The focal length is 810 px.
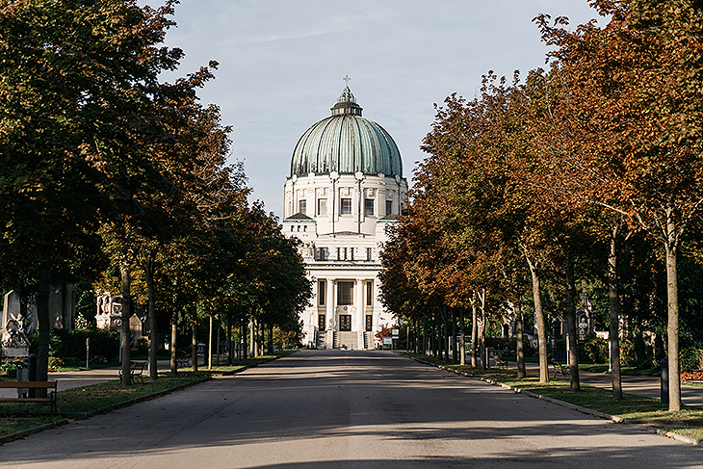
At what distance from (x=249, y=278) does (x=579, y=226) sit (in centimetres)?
2419

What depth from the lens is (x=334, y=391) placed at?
28.3m

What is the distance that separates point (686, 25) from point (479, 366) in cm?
3774

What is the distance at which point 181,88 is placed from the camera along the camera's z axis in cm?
2252

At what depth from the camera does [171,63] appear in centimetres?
2369

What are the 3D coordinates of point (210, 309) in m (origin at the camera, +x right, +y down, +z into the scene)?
(-7.59, 4.04, 43.78)

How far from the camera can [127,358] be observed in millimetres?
28625

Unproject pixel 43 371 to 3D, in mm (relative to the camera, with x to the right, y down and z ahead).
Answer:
(-7742, 3441, 20469)

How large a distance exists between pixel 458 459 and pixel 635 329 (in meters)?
36.1

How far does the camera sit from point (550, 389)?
28484 mm

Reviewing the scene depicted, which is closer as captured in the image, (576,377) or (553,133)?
(553,133)

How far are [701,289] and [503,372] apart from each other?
1056cm

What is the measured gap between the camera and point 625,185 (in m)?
18.1

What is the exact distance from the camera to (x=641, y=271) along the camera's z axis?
81.9 feet

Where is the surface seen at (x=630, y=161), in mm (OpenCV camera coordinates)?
(6062, -1591, 17688)

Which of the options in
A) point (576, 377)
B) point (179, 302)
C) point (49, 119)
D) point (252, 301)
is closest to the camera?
point (49, 119)

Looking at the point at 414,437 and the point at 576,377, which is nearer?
the point at 414,437

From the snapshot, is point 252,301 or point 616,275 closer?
point 616,275

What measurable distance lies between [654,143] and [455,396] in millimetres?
12467

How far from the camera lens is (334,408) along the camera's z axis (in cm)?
2103

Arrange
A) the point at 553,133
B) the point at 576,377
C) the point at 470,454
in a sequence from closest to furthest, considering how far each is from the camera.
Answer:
the point at 470,454, the point at 553,133, the point at 576,377

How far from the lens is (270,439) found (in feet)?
47.2

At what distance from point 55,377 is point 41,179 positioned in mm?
20383
